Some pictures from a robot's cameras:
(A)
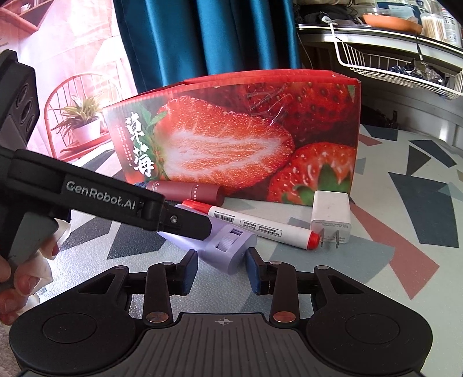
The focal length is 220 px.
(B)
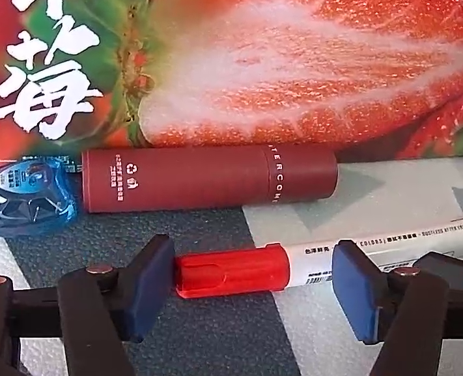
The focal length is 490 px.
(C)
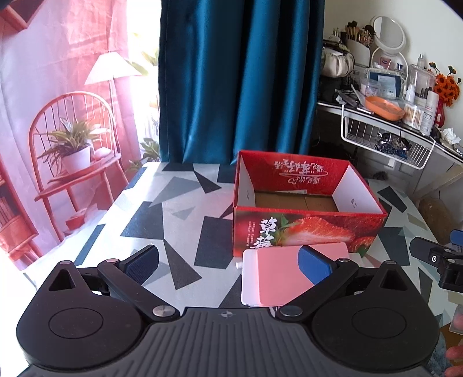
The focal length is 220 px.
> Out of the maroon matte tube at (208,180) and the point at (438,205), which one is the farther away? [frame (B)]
point at (438,205)
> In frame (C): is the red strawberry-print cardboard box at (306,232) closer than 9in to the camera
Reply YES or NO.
NO
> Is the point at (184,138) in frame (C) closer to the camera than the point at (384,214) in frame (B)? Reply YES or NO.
NO
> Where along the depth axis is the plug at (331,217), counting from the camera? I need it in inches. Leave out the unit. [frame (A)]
6.4
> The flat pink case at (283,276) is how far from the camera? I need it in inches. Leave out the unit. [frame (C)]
13.5
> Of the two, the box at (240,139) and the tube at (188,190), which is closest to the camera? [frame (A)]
box
